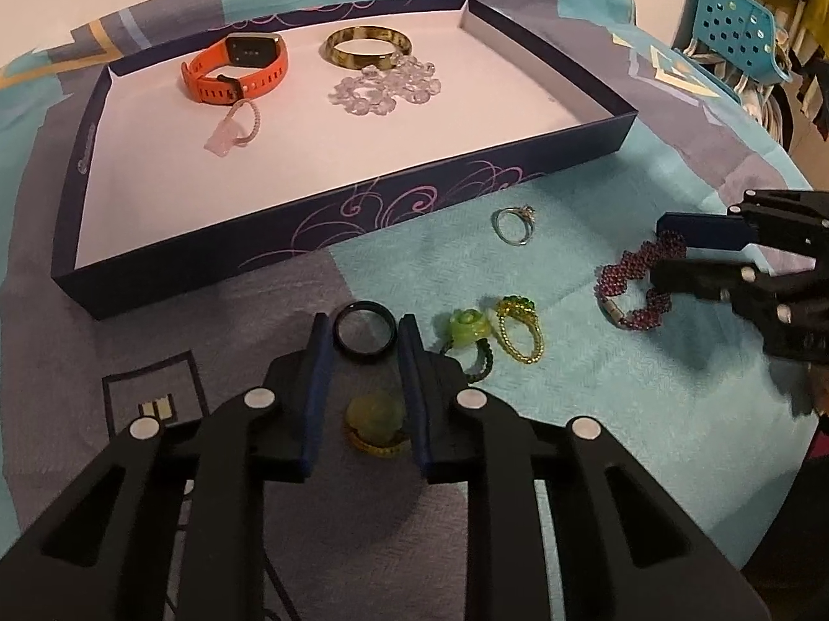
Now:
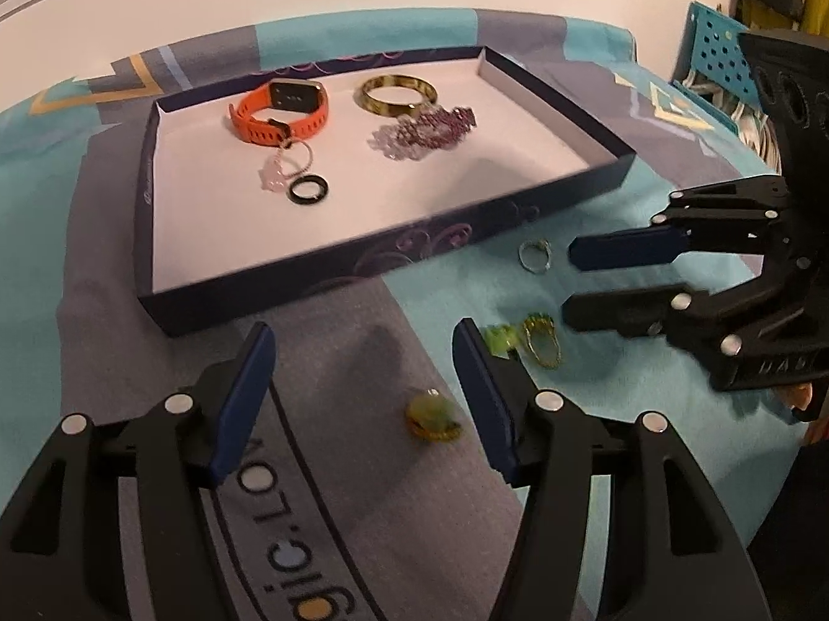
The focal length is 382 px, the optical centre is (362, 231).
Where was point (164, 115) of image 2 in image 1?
[117, 79]
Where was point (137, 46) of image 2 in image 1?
[98, 13]
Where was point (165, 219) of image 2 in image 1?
[105, 189]
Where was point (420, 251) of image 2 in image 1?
[375, 219]
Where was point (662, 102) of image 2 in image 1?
[663, 65]
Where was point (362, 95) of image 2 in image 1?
[328, 48]
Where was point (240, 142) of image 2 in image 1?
[192, 102]
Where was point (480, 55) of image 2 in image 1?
[463, 6]
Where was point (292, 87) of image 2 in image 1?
[249, 41]
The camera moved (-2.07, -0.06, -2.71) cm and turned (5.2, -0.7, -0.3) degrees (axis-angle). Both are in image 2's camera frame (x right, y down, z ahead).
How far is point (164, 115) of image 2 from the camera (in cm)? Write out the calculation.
In image 1: (117, 79)
Lens distortion: too large to triangulate
Depth ≈ 25.2 cm
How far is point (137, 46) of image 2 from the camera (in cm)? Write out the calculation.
In image 1: (98, 13)
Lens distortion: too large to triangulate
Depth ≈ 28.7 cm
